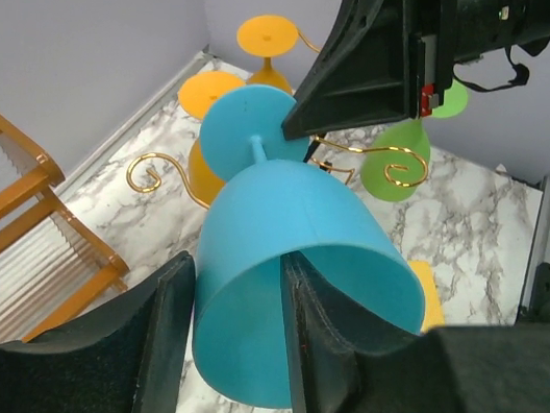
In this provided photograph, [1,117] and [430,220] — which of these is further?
[430,220]

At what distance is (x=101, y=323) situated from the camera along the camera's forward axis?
0.080m

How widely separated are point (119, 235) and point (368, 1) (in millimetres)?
527

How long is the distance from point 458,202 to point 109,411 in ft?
2.441

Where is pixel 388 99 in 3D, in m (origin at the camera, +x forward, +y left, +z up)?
(0.270, -0.074, 0.070)

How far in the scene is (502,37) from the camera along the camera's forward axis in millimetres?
261

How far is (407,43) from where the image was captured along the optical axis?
0.797 ft

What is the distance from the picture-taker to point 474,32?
253mm

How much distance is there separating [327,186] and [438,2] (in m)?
0.142

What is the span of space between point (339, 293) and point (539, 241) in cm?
71.6

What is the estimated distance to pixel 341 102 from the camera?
26.5cm

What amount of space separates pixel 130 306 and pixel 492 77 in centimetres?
75.4

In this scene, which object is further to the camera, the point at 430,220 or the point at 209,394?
the point at 430,220

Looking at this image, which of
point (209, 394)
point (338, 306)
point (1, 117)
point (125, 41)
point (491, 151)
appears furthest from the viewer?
point (491, 151)

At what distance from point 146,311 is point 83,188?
665 millimetres

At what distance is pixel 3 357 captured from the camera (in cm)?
3.9

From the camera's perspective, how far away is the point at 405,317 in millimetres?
151

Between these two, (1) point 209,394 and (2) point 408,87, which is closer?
(2) point 408,87

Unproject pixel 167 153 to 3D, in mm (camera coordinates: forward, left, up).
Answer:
(737, 197, 96)

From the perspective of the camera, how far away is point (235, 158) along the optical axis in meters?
0.278

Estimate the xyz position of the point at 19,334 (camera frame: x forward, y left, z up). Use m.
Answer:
(0.538, 0.350, -0.175)

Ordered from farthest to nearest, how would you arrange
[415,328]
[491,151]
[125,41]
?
[491,151] > [125,41] > [415,328]

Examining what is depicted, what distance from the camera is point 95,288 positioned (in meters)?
0.421
